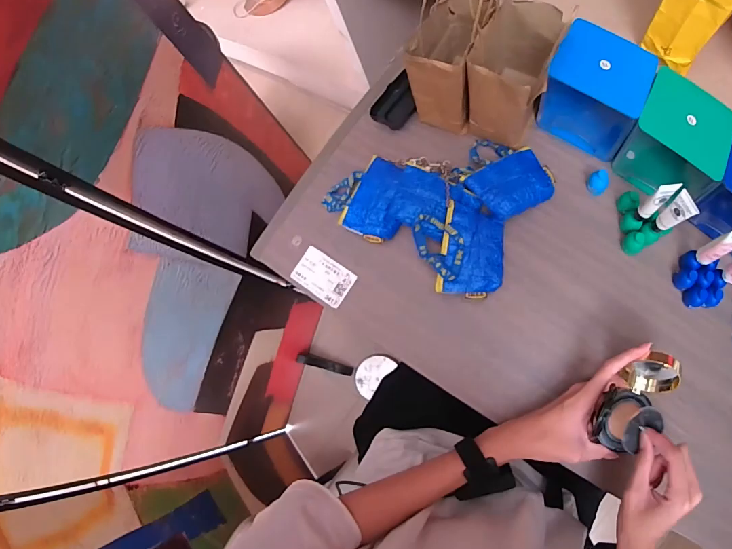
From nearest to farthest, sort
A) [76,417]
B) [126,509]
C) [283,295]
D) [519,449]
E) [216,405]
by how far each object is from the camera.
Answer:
[519,449], [76,417], [126,509], [216,405], [283,295]

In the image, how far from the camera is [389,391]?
0.723m

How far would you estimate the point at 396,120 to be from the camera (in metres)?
0.549

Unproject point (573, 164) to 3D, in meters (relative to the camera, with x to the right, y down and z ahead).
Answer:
(0.269, -0.146, 0.485)

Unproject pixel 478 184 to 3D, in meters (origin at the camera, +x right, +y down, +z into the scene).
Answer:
(0.134, -0.109, 0.482)

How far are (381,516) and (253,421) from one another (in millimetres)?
659

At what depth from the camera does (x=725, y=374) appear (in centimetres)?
38.3

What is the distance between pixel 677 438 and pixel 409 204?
46.3 cm

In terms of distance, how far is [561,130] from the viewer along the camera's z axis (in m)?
0.495

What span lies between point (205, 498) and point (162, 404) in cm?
22.2

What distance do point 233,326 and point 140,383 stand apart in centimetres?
25.0

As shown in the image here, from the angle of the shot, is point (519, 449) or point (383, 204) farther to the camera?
point (383, 204)

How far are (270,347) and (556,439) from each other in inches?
28.80

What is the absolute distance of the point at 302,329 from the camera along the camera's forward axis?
3.731 ft

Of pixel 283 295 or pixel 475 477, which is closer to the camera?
pixel 475 477

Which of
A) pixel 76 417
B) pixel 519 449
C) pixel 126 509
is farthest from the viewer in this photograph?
pixel 126 509

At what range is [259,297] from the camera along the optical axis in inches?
33.59

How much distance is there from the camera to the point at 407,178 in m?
0.503

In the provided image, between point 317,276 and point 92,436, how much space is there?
0.417 m

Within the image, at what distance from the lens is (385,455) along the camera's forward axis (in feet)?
1.928

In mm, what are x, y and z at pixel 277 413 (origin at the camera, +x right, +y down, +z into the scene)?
(-252, 385, 1101)

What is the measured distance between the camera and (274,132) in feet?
3.178

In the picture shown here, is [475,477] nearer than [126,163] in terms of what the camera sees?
Yes
